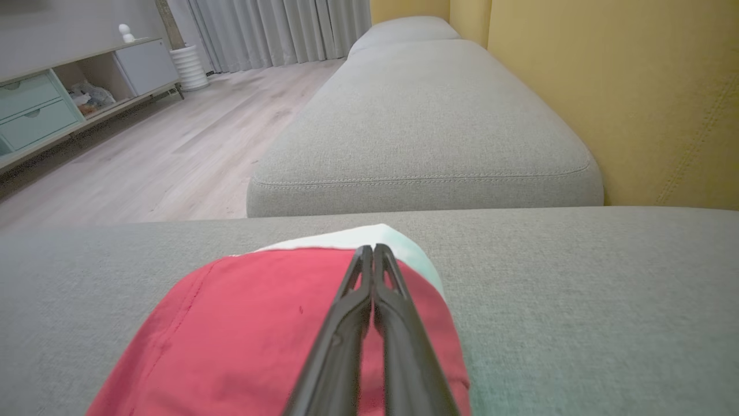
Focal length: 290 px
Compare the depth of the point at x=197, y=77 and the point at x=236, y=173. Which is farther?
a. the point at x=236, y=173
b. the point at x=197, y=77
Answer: b
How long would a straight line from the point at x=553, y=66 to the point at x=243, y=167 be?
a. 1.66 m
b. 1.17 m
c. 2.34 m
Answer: b
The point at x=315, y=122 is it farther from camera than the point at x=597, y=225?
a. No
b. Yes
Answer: b
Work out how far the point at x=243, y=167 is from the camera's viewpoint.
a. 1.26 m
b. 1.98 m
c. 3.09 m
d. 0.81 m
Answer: a
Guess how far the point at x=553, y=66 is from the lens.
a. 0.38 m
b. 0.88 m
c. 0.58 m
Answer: c
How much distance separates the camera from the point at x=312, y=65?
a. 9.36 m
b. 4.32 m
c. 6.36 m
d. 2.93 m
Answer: d
